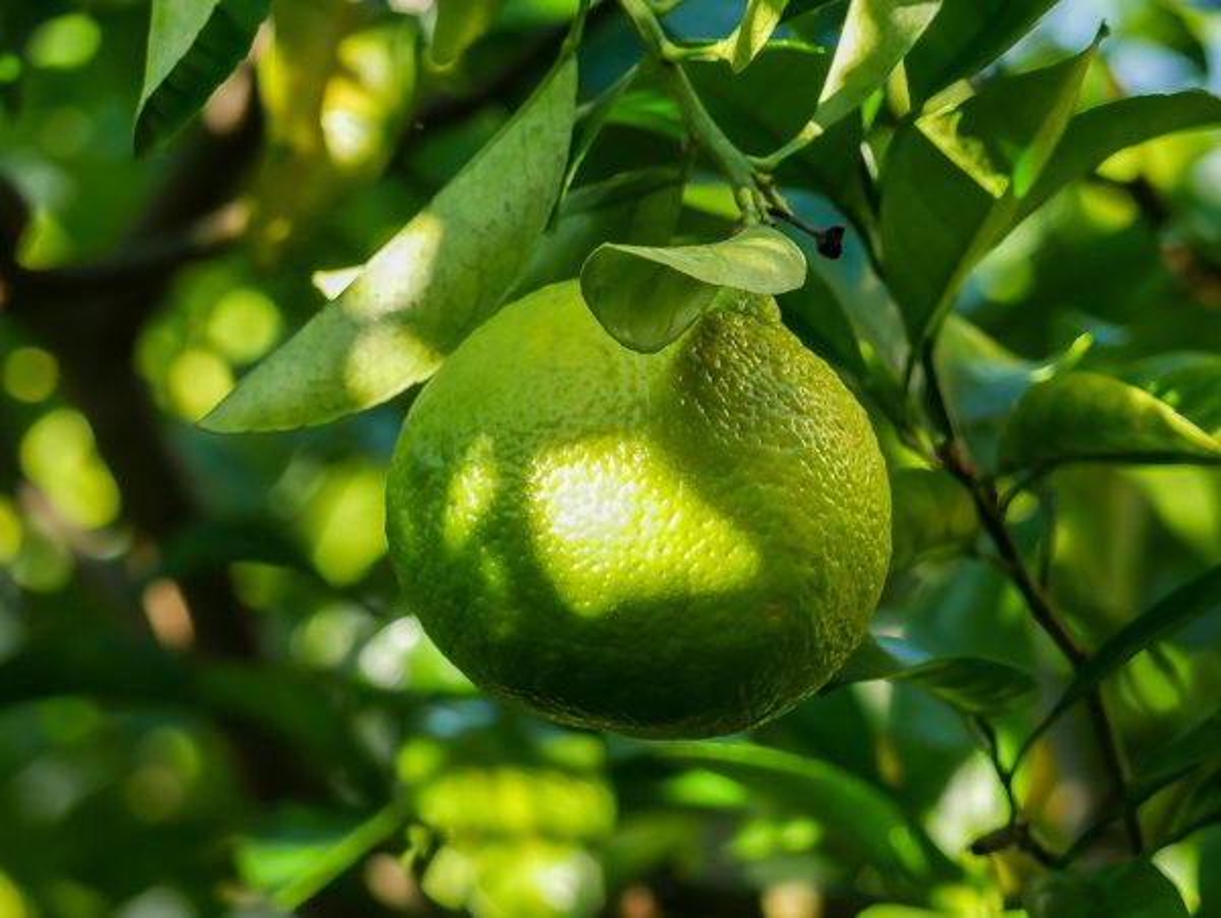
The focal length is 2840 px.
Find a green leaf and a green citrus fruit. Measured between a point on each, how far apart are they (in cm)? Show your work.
Green leaf: pixel (418, 279), depth ≈ 41.2 cm
Green citrus fruit: pixel (640, 520), depth ≈ 39.5 cm
Offset across the image ≈ 4.7 cm
Depth offset = 41.2 − 39.5 = 1.7 cm
Total distance = √(offset across the image² + depth offset²) = √(4.7² + 1.7²) = 5.0 cm
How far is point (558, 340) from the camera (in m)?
0.409
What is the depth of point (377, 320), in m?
0.412
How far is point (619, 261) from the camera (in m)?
0.372
